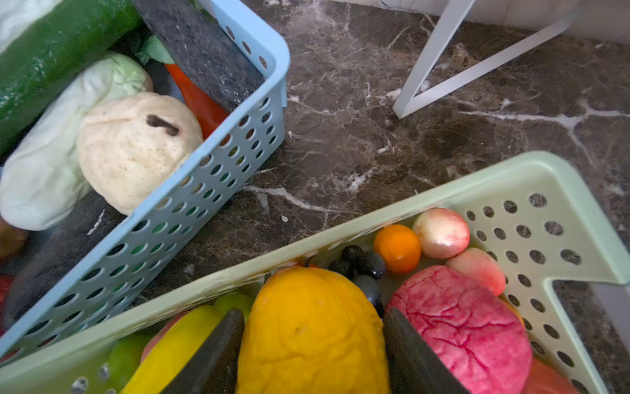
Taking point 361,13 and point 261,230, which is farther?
point 361,13

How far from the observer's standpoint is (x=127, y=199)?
4.47 inches

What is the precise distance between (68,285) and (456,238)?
208mm

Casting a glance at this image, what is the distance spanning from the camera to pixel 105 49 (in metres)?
0.153

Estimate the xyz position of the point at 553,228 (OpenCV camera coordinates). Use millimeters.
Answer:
(130, 16, 118)

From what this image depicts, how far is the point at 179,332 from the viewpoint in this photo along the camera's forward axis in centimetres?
10.0

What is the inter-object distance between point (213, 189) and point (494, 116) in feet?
0.832

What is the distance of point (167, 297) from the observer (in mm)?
94

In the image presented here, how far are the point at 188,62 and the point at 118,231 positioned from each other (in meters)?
0.097

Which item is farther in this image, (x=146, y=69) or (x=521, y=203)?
(x=146, y=69)

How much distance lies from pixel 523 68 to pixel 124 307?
39.9 centimetres

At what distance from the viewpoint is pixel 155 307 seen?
0.094 metres

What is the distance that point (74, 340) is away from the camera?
9.1cm

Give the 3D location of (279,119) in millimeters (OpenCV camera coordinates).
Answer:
(-24, -53, 160)

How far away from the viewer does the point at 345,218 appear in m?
0.184

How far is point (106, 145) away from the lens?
107 millimetres

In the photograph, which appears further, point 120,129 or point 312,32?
point 312,32

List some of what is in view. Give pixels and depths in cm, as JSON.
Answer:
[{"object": "pale-green slotted basket", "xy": [511, 171], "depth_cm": 10.7}, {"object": "bumpy orange-yellow toy fruit", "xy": [307, 344], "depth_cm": 7.1}]
